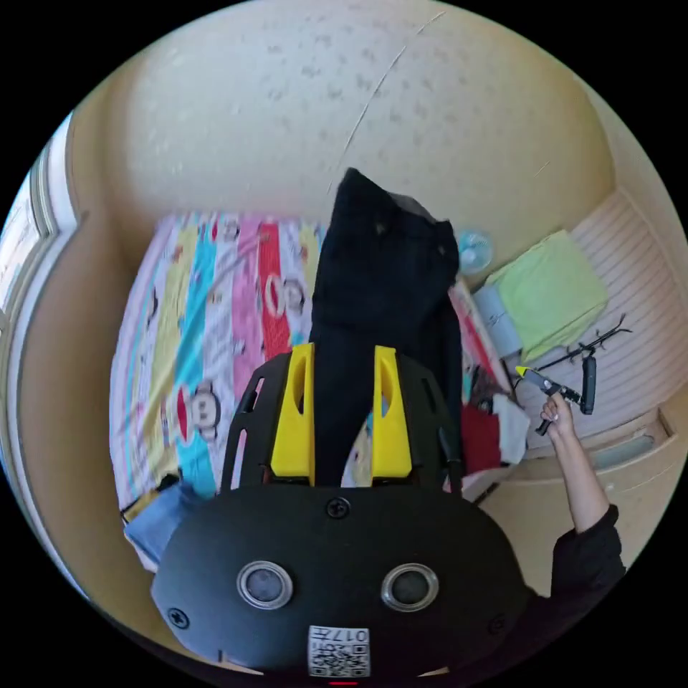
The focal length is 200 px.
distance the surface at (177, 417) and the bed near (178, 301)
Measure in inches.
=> 14.8in.
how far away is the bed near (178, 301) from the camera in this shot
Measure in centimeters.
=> 51.7cm.
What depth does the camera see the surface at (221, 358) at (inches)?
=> 20.3in.
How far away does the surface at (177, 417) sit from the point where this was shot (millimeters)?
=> 400mm.
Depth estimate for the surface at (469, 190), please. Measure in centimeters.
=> 81.3cm.
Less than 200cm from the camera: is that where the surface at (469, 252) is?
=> Yep.
